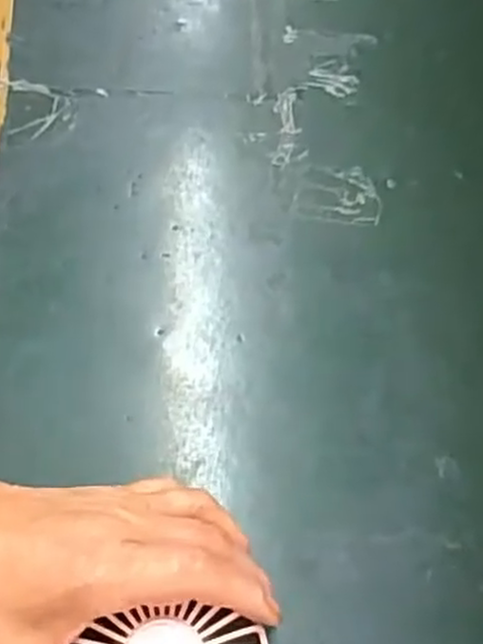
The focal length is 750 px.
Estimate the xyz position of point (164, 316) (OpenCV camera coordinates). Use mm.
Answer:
(-44, -3, 414)

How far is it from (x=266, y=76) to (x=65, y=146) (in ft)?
0.455

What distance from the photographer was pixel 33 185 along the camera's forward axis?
445 mm

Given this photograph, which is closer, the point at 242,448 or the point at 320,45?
the point at 242,448

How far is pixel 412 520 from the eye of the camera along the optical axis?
1.222 ft

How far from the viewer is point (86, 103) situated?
47.6 centimetres

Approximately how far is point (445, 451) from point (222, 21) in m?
0.318

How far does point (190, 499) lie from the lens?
33.1cm

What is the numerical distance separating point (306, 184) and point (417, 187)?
68 mm

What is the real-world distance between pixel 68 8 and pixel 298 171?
7.94 inches

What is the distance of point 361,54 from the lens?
0.515 m

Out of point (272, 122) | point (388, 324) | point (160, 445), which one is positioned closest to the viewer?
point (160, 445)

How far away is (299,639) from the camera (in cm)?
34.6

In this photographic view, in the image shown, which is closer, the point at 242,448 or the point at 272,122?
the point at 242,448

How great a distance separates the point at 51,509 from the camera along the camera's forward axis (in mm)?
307

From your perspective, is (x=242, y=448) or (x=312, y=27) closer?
(x=242, y=448)

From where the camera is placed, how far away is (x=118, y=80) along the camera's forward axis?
0.483 metres

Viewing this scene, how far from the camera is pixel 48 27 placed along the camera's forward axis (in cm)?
50.5

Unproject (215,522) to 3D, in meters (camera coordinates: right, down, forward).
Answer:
(-0.012, 0.089, 0.329)

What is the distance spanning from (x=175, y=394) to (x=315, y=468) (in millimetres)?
82

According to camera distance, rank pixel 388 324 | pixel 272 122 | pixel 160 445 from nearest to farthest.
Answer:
1. pixel 160 445
2. pixel 388 324
3. pixel 272 122

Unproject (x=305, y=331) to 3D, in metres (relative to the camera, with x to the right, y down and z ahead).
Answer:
(0.034, 0.006, 0.413)

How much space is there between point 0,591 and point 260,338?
0.192 meters
